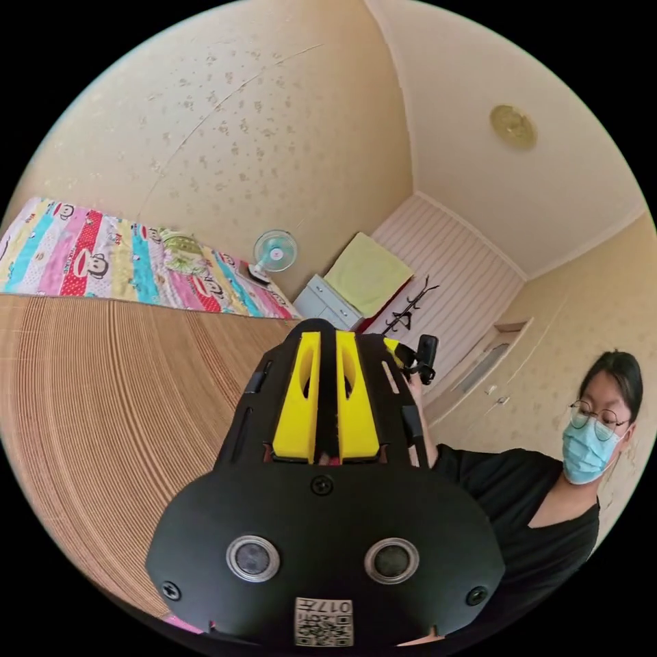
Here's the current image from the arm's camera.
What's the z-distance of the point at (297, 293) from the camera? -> 2636 millimeters
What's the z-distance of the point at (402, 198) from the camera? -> 2525 millimeters
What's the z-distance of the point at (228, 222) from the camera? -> 1263 millimeters
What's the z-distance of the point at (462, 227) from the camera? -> 2371 millimeters
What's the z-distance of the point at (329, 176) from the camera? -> 1535 millimeters
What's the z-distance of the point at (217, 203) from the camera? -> 1082 millimeters
